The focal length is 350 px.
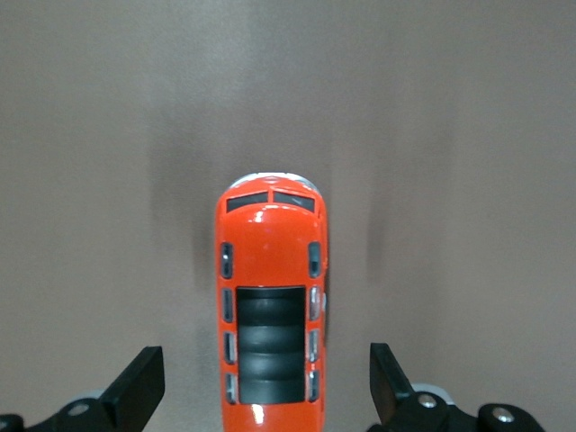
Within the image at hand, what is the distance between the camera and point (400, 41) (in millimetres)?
175

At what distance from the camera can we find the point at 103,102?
0.171 meters

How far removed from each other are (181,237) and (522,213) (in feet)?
0.608

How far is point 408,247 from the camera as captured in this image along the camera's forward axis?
189 mm

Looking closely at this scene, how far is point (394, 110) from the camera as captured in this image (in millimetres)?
179

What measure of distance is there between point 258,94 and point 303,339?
4.66 inches

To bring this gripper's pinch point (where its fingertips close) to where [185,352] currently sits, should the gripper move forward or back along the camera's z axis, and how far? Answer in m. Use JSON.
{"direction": "forward", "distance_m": 0.026}

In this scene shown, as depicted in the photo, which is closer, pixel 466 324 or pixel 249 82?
pixel 249 82

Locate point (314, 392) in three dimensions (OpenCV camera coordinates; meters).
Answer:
(0.010, 0.072, 0.145)

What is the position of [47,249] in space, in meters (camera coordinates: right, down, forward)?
(-0.126, 0.015, 0.179)

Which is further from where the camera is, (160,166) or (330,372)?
(330,372)

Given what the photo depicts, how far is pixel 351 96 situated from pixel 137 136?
0.360 ft

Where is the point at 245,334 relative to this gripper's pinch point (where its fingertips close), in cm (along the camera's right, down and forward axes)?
(-0.8, -1.7, -2.6)

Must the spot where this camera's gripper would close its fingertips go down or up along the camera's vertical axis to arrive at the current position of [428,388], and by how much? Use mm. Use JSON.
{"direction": "down", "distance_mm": 35}

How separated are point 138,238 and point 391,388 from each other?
13.8 centimetres

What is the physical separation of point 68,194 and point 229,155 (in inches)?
3.30

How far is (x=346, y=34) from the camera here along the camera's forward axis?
0.173 meters

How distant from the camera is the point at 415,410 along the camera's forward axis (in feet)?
0.326

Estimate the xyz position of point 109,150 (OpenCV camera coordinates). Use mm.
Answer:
(-91, -35, 174)

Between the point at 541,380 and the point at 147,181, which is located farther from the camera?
the point at 541,380

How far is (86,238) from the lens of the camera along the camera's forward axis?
17.9 cm

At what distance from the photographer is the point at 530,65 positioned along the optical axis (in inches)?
7.09

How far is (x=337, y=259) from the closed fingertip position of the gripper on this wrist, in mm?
59

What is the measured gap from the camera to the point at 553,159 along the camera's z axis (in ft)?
0.615

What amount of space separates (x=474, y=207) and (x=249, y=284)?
13.1 centimetres
